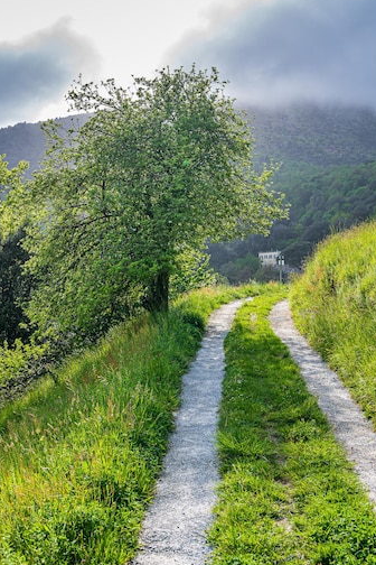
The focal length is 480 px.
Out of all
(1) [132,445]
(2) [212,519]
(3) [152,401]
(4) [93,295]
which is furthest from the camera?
(4) [93,295]

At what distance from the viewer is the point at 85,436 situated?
725 cm

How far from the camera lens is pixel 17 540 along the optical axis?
16.6 feet

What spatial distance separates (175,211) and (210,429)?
919 centimetres

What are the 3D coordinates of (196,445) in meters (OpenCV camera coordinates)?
(0.14, 2.67, 8.03)

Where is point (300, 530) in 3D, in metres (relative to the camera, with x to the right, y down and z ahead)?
(1.24, 2.72, 5.39)

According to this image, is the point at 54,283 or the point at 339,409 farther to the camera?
the point at 54,283

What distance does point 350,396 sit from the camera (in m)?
10.0

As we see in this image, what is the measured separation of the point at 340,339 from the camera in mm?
12759

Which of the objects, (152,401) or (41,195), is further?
(41,195)

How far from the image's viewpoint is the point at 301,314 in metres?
18.1

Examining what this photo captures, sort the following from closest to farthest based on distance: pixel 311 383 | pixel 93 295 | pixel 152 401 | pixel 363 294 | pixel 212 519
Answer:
1. pixel 212 519
2. pixel 152 401
3. pixel 311 383
4. pixel 363 294
5. pixel 93 295

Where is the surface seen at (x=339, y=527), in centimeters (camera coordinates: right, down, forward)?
(161, 260, 522)

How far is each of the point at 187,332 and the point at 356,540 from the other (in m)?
11.3

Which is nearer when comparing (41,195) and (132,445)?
(132,445)

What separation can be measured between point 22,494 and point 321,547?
11.0 ft

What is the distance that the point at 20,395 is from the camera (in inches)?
698

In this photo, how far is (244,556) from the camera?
4907mm

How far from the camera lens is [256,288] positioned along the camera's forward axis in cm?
3266

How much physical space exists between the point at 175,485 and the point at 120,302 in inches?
519

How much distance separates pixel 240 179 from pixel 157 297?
19.3 ft

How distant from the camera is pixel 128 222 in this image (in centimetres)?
1682

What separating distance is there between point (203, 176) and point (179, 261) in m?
4.57
